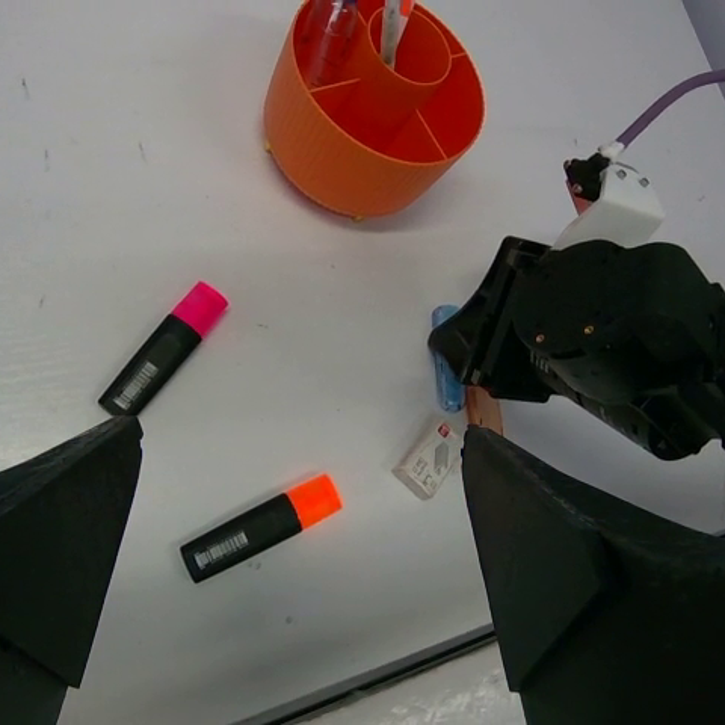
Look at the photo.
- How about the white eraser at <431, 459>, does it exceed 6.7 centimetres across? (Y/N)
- N.
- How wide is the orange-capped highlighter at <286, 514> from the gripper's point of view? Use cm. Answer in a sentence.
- I'd put it at 2.6 centimetres.
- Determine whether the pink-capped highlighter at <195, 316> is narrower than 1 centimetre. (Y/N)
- N.
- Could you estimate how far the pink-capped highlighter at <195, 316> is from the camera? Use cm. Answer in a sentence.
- The depth is 38.2 centimetres.
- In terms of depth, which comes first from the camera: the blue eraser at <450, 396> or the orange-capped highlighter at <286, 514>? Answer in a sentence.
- That would be the orange-capped highlighter.
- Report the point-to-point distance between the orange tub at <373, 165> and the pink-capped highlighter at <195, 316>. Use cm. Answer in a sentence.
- The distance is about 15.2 centimetres.
